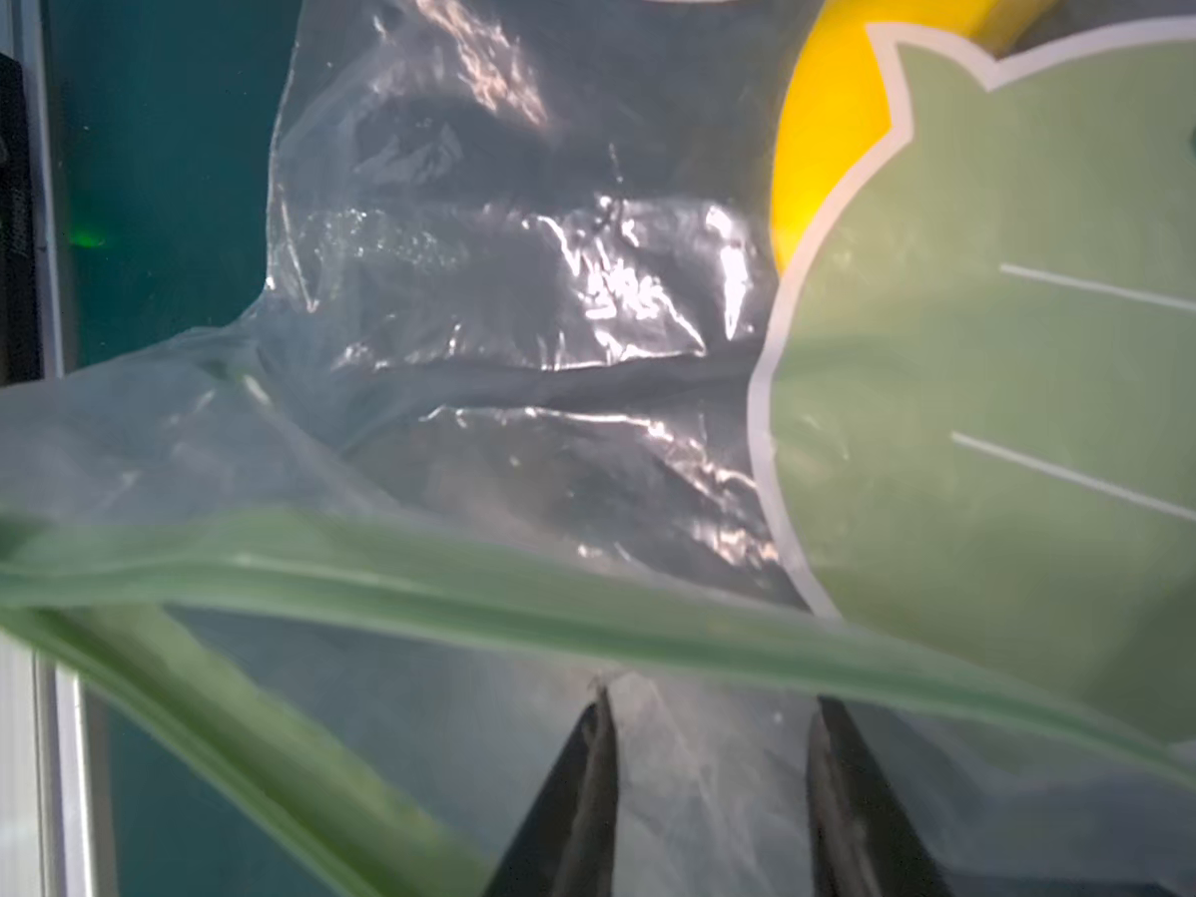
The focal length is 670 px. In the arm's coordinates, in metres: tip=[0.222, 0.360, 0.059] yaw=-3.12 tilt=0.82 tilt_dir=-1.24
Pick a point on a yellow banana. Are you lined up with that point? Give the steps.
Yellow banana: pixel (840, 117)
Where the gripper would land, going straight down: (763, 722)
Gap right in the image ≈ 0.025 m
Gap up in the image ≈ 0.098 m
Image right, in the arm's axes = (cos(yaw), sin(yaw)) = (cos(-3.12), sin(-3.12)) = (-1.000, -0.022)
Image up, in the arm's axes = (-sin(yaw), cos(yaw)) = (0.022, -1.000)
Move = gap right × image right + gap up × image up = 0.025 × (-1.000, -0.022) + 0.098 × (0.022, -1.000) = (-0.023, -0.099) m
Goal = tip + move = (0.222, 0.360) + (-0.023, -0.099) = (0.199, 0.261) m
Distance to move = √((-0.023)² + (-0.099)²) = 0.102 m
Lined up (within 0.02 m)? 0.102 ≥ 0.02, so no
